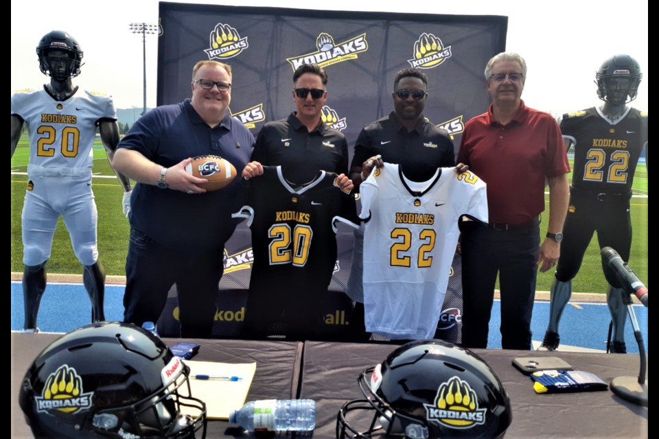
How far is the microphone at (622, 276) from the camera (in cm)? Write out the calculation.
Edge pixels: (600, 249), (647, 306)
Physical size across the line of sight ≈ 27.5 cm
Apparent size = √((647 − 600)² + (306 − 249)²) = 74 px
Focal length ≈ 450 px
Distance from the camera = focal length × physical size / apparent size = 450 × 27.5 / 74 = 167.2 cm
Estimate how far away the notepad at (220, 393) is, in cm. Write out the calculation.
Edge pixels: (184, 362), (256, 363)
Physical size across the line of sight ≈ 24.3 cm
Apparent size = √((256 − 184)² + (363 − 362)²) = 72 px
Distance from the camera = focal length × physical size / apparent size = 450 × 24.3 / 72 = 151.9 cm
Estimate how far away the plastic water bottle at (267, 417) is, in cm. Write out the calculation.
Edge pixels: (230, 415), (316, 415)
Physical size across the line of sight ≈ 25.1 cm
Apparent size = 316 − 230 = 86 px
Distance from the camera = focal length × physical size / apparent size = 450 × 25.1 / 86 = 131.3 cm
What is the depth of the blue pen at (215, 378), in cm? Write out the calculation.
Edge pixels: (194, 376), (242, 379)
Physical size across the line of sight ≈ 16.9 cm
Apparent size = √((242 − 194)² + (379 − 376)²) = 48 px
Distance from the camera = focal length × physical size / apparent size = 450 × 16.9 / 48 = 158.4 cm
